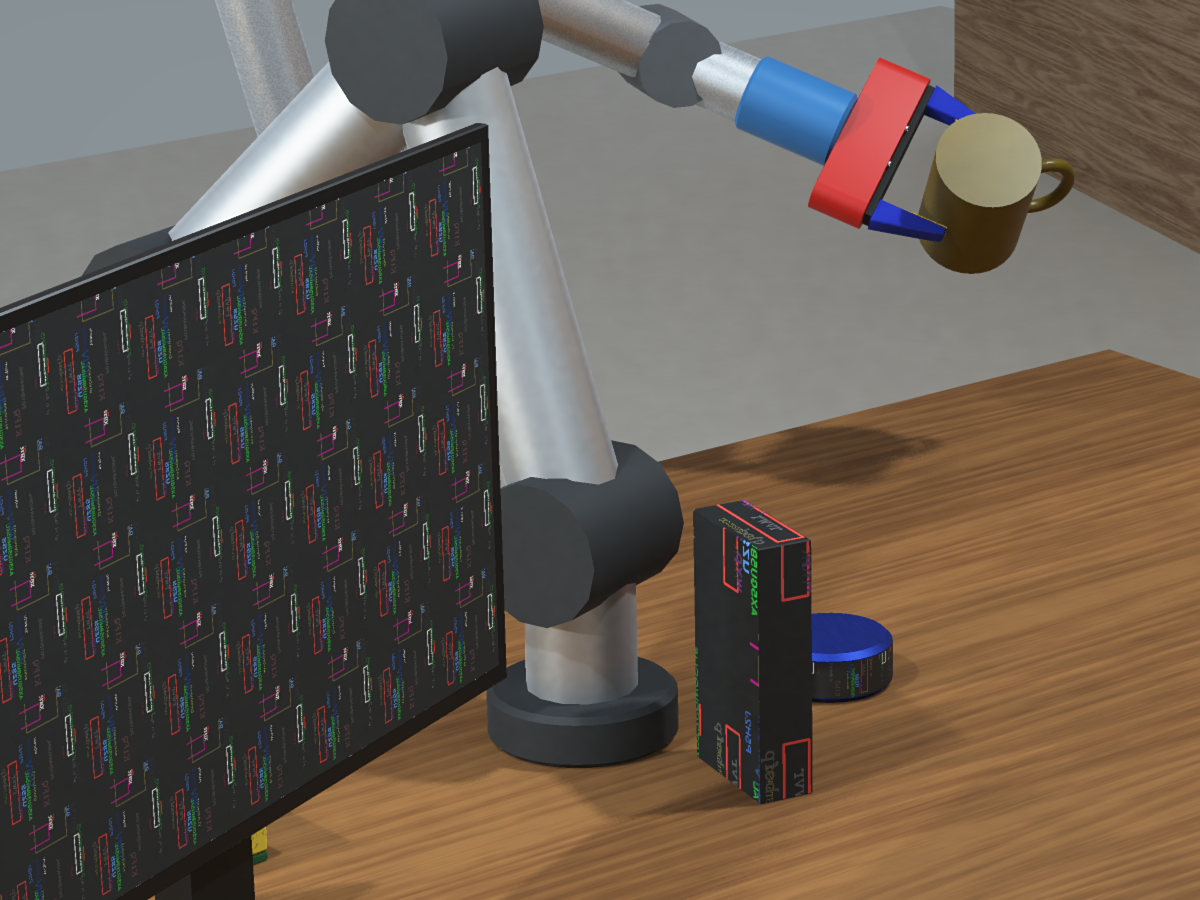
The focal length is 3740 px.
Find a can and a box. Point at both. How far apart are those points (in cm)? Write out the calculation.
Can: pixel (849, 657), depth ~ 248.3 cm
Box: pixel (753, 650), depth ~ 231.1 cm
Offset across the image ~ 7.2 cm
Depth offset = 248.3 - 231.1 = 17.2 cm
Distance = sqrt(offset across the image**2 + depth offset**2) = sqrt(7.2**2 + 17.2**2) = 18.6 cm
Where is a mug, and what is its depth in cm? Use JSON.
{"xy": [985, 191], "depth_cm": 278.6}
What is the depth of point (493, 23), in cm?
233.8
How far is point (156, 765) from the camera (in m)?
1.925
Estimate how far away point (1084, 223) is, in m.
6.776
